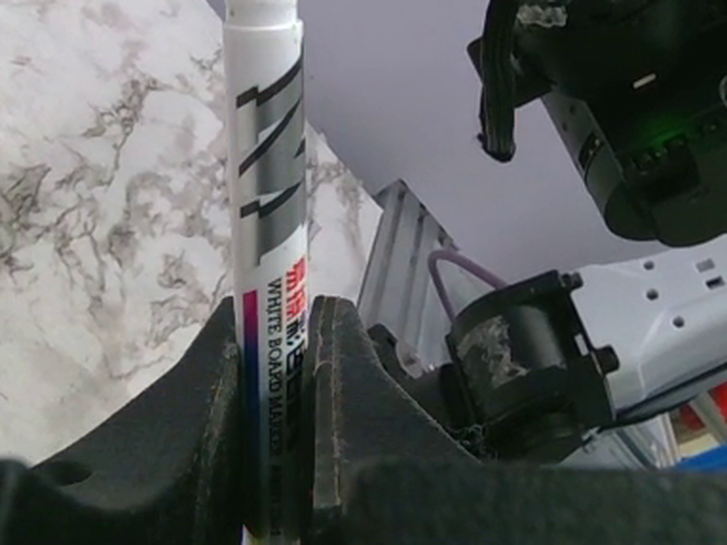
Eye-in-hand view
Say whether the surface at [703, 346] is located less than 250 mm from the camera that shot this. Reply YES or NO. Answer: NO
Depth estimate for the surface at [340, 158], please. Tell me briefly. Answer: Somewhere near 741 mm.
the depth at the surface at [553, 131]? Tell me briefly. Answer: Close to 703 mm.
